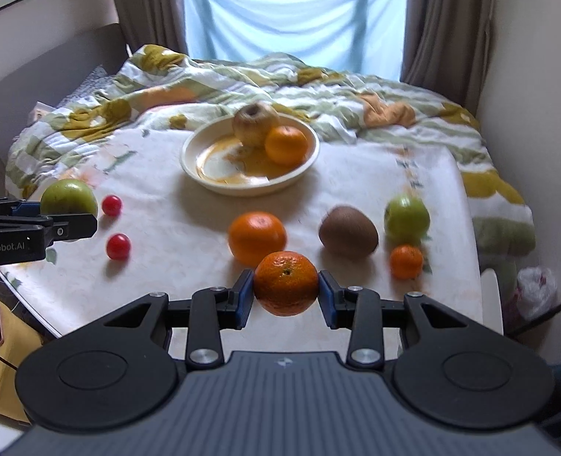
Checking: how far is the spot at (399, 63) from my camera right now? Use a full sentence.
Relative to the camera, the spot at (399, 63) sits at a depth of 48.9 inches.
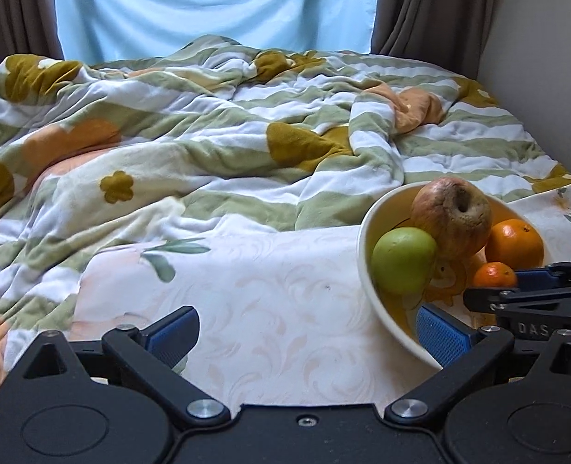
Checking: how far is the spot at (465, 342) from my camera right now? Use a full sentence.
Relative to the camera, the spot at (465, 342) sits at a depth of 3.7 inches.
